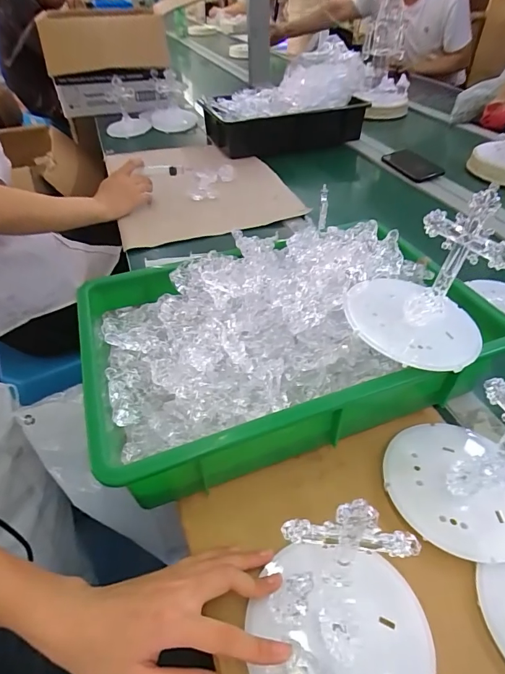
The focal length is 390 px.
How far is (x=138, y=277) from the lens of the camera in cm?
48.1

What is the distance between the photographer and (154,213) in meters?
0.82

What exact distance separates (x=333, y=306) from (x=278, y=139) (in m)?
0.80

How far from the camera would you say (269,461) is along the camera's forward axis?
0.38 m

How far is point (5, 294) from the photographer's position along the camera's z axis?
0.71 m

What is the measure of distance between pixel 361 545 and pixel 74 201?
0.70m

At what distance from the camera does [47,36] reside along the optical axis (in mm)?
1352

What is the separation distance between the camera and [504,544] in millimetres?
318

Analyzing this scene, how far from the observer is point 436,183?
0.86 metres

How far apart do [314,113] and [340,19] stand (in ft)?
2.84

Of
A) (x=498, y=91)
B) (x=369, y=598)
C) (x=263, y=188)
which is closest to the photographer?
(x=369, y=598)

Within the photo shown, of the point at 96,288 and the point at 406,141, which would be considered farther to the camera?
the point at 406,141

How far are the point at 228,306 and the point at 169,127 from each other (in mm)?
1065

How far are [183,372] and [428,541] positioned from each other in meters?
0.26

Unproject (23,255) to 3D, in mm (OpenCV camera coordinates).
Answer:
(-440, -157, 751)

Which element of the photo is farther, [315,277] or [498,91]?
[498,91]

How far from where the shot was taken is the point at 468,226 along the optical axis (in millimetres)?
346

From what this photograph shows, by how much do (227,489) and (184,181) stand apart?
685 millimetres

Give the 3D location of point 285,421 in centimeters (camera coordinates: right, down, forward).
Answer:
(2.7, 7.0, 32.2)

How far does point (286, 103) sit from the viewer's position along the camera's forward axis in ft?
3.48

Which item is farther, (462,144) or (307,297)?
(462,144)

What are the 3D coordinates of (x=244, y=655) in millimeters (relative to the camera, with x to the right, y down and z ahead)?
(-5, 207, 254)

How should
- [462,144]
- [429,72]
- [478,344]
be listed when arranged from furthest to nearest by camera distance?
[429,72]
[462,144]
[478,344]
